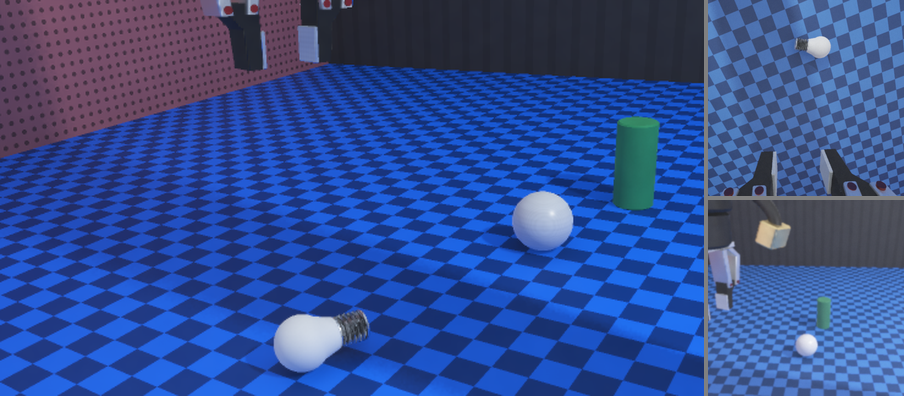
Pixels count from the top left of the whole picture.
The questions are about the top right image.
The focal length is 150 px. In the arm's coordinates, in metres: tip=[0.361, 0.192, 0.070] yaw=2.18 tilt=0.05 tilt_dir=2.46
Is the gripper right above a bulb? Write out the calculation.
Bulb: at (813, 46)
Spot straight below the gripper: (785, 99)
Error right in the picture ≈ 0.038 m
Error up in the picture ≈ 0.081 m
Picture right, in the arm's axes = (cos(yaw), sin(yaw)) = (cos(2.18), sin(2.18)) = (-0.572, 0.820)
Picture up, in the arm's axes = (-sin(yaw), cos(yaw)) = (-0.820, -0.572)
Move = error right × picture right + error up × picture up = 0.038 × (-0.572, 0.820) + 0.081 × (-0.820, -0.572) = (-0.088, -0.015) m
New position = tip + move = (0.361, 0.192) + (-0.088, -0.015) = (0.273, 0.177) m
Length of the move = √((-0.088)² + (-0.015)²) = 0.089 m
Lined up (within 0.02 m)? 0.089 ≥ 0.02, so no
